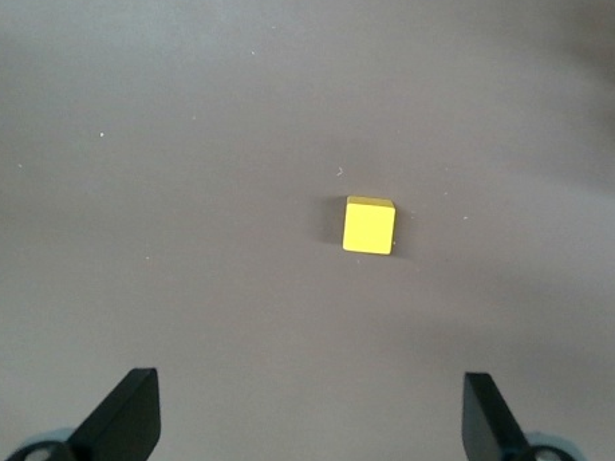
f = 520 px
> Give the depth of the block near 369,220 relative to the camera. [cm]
Approximately 53.4 cm.
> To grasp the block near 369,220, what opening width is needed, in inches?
Looks like 2.0 in.
